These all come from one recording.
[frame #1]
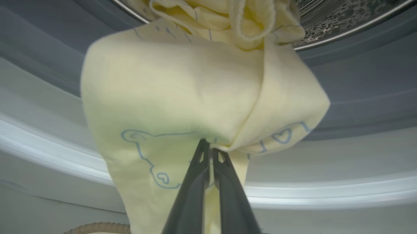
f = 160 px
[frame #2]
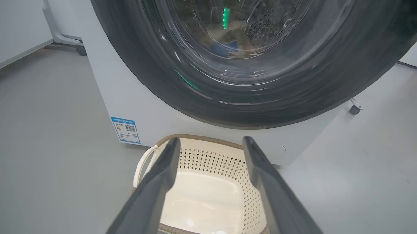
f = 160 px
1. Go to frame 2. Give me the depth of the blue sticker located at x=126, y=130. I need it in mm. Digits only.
432
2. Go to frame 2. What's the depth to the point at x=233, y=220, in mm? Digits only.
399
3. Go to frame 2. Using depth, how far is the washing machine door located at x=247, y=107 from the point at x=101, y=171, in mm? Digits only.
445
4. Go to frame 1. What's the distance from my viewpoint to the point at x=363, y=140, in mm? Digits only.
123
